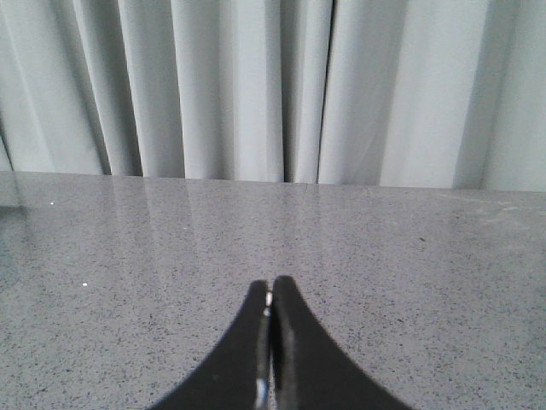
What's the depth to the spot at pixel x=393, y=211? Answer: Looks like 62.0 centimeters.
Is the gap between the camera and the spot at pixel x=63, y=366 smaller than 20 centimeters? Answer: no
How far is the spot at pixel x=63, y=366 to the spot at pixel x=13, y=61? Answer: ~62.0 centimeters
